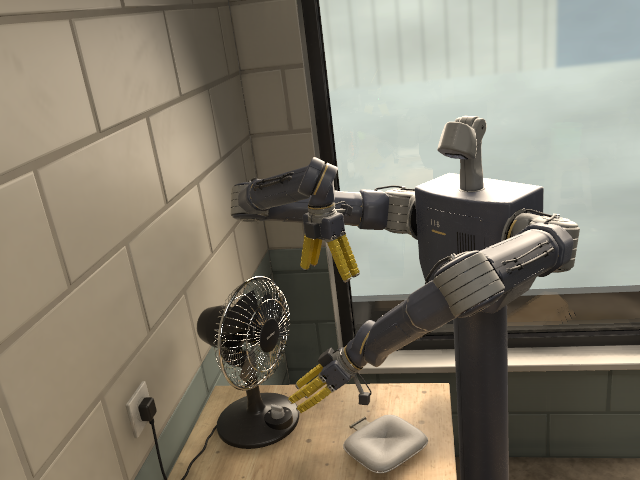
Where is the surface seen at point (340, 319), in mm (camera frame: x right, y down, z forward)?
(85, 331, 2550)

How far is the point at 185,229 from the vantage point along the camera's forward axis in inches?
62.84

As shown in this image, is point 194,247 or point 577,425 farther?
point 577,425

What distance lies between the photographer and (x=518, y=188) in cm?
155.4

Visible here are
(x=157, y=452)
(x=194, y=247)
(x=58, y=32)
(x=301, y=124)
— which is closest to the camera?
(x=58, y=32)

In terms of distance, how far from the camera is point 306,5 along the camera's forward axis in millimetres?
2109

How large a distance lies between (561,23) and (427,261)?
2493 millimetres

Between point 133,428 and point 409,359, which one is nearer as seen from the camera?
point 133,428

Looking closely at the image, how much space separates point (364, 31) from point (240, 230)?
2.123 m

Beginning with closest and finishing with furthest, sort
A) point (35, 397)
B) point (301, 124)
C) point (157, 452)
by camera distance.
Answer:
point (35, 397), point (157, 452), point (301, 124)

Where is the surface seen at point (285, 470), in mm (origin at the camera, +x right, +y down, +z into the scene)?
(-78, 519, 1380)

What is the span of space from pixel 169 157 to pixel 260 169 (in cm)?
76.5

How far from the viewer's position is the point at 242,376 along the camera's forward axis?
1392 mm

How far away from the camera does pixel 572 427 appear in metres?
2.481

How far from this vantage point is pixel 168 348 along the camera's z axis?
1.458 m

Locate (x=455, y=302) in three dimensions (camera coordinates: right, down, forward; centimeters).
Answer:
(23.9, 11.0, 107.9)

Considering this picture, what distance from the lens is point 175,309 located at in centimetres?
150.9

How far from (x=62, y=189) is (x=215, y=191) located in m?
0.776

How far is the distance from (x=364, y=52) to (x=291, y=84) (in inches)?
69.38

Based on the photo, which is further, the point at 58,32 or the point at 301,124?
the point at 301,124

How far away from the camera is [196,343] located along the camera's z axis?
1.630 meters

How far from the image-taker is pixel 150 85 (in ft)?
4.717

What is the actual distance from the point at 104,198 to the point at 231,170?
81.1 cm
